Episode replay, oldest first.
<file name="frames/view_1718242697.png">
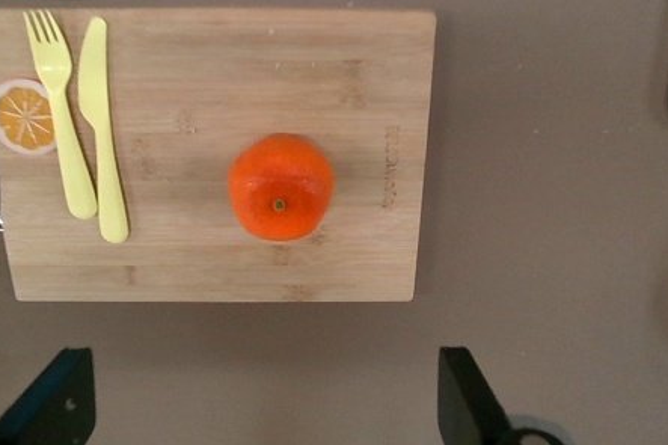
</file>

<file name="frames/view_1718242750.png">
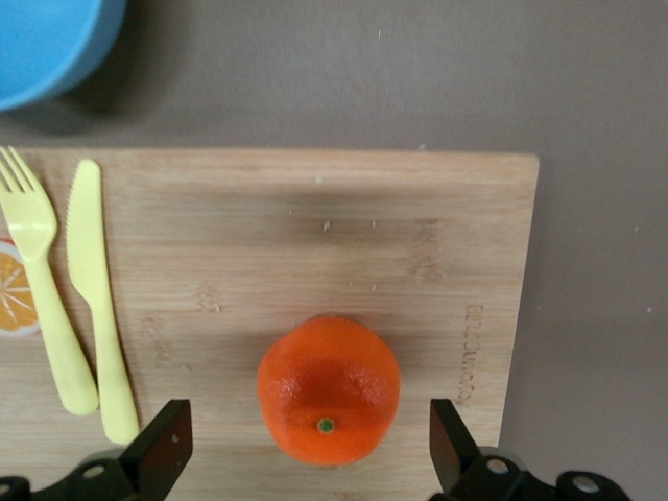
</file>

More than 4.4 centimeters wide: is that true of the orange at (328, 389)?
Yes.
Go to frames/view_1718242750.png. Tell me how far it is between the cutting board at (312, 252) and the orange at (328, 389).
Around 7.4 centimeters.
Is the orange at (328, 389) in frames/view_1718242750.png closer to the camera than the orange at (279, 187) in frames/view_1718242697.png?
Yes.
